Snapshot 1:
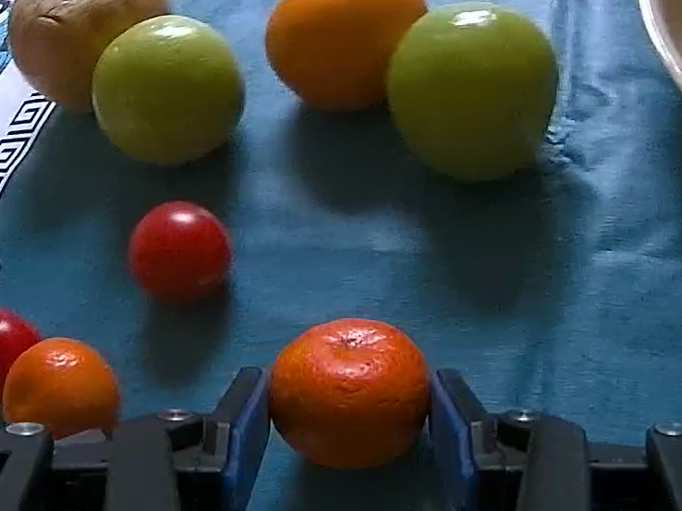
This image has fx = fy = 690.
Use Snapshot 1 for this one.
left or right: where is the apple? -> right
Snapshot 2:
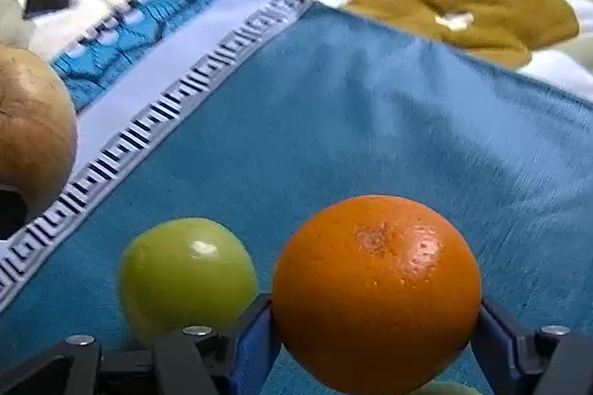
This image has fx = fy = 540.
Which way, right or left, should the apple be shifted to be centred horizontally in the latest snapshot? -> right
